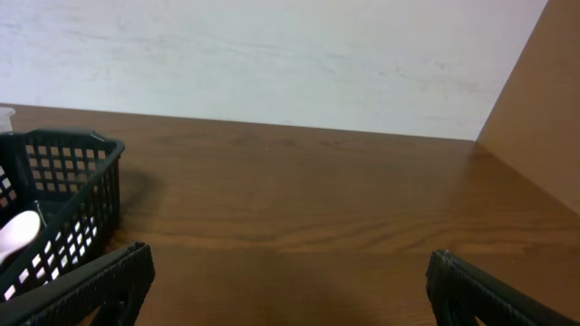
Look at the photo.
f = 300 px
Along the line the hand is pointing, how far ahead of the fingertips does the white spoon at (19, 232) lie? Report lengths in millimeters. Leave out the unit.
157
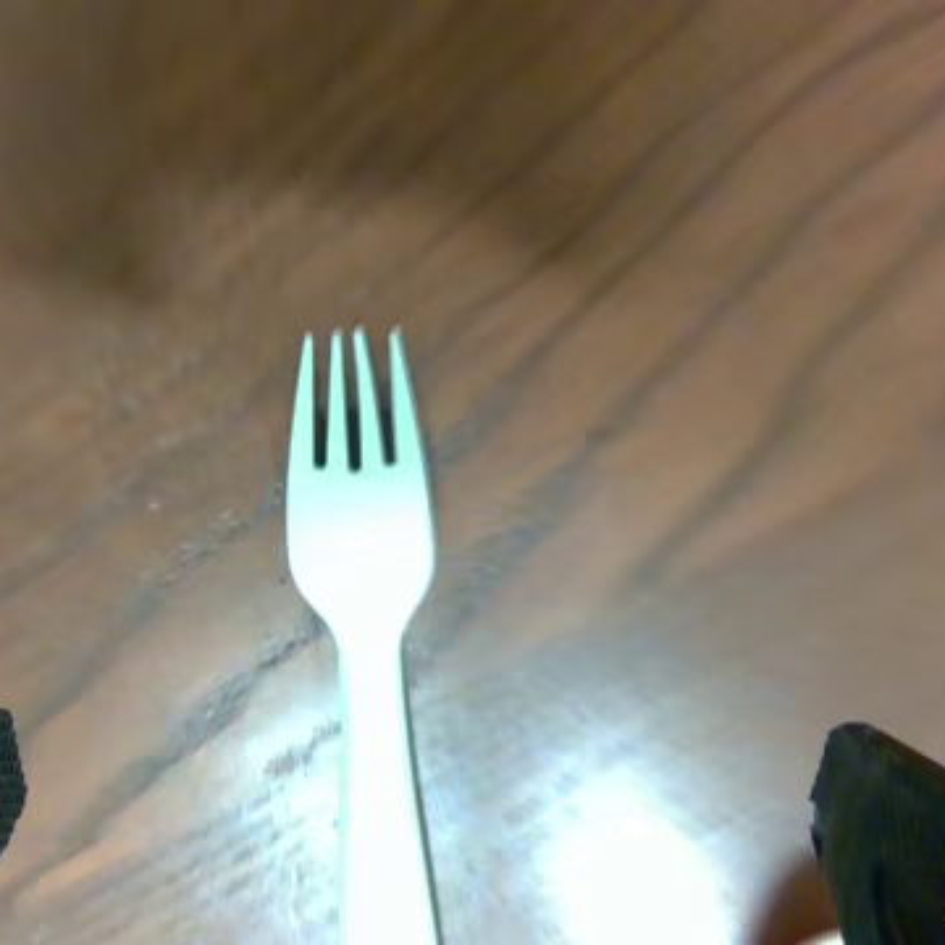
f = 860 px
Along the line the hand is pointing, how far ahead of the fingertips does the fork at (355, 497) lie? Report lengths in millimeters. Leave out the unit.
74
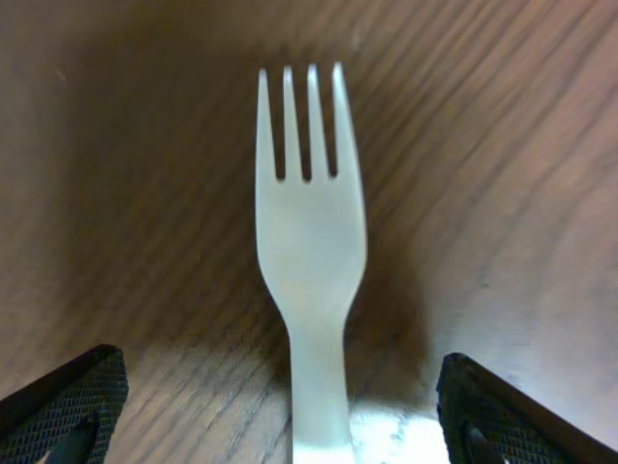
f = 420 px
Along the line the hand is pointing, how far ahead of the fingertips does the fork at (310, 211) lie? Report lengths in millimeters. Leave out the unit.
19
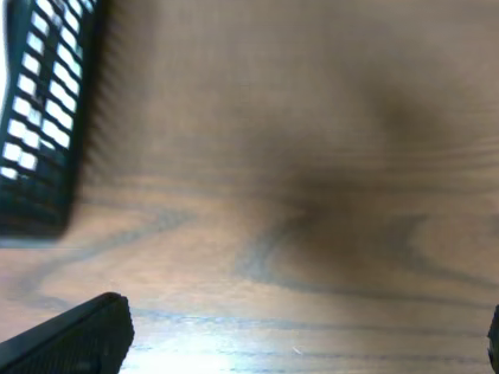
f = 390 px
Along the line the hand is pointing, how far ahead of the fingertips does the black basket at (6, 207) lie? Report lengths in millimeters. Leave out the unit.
94
